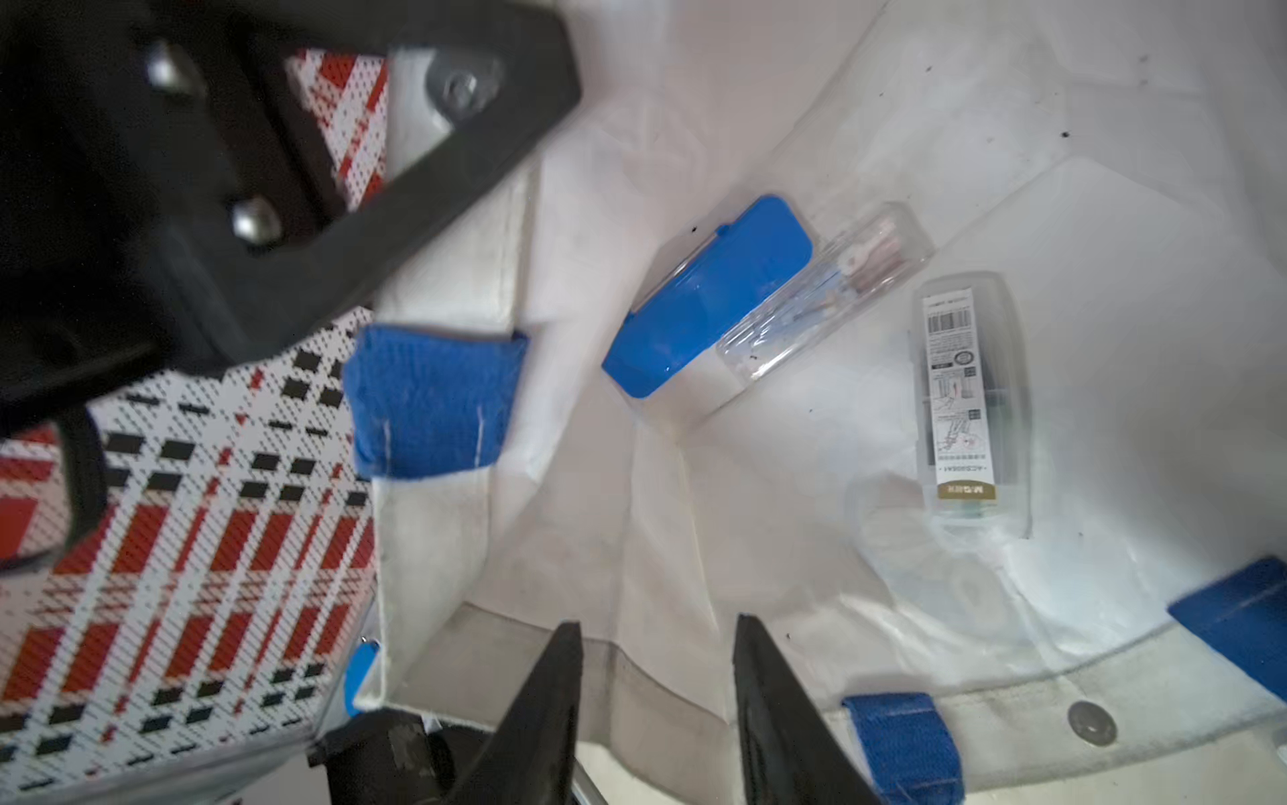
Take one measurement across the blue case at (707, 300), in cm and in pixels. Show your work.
True size ≈ 4.8 cm
Edge pixels: (683, 272), (730, 328)
Apparent size = √((730 − 683)² + (328 − 272)²) = 73 px
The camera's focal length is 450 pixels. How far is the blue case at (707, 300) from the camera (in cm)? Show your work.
Distance = focal length × true size / apparent size = 450 × 4.8 / 73 = 29.6 cm
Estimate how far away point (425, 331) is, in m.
0.101
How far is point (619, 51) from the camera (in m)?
0.091
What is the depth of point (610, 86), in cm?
9.3
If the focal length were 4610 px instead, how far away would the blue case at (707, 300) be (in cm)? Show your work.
Distance = focal length × true size / apparent size = 4610 × 4.8 / 73 = 303.1 cm
